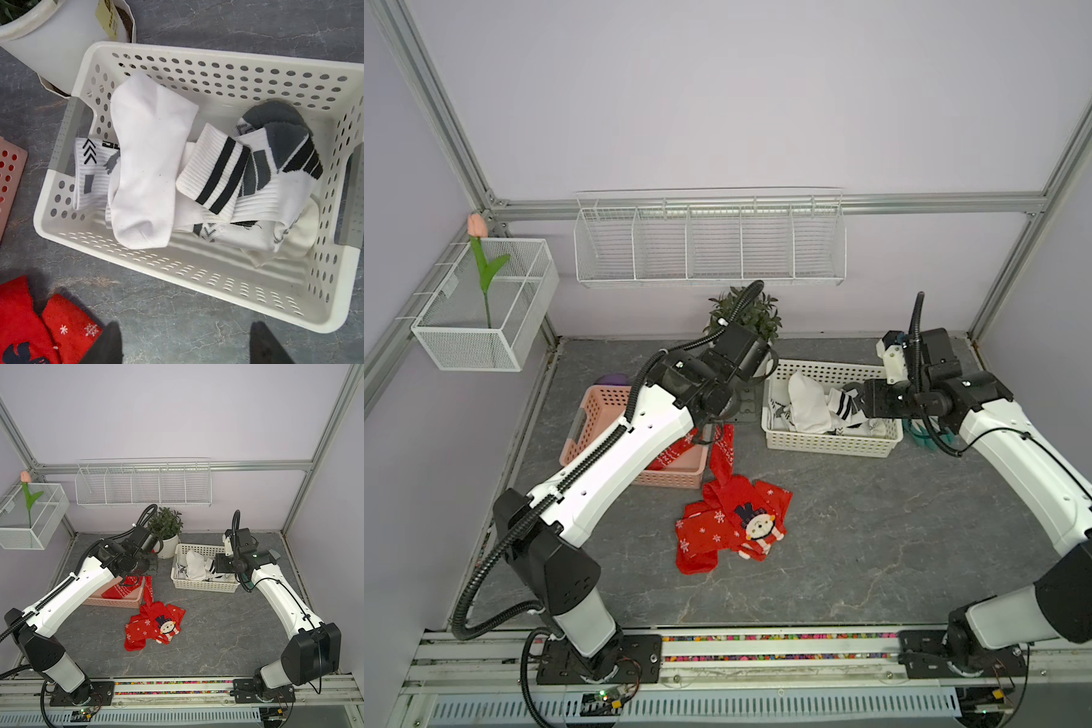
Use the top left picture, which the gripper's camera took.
distance from fingertips to the white striped socks at <213, 172> - 16.4 centimeters
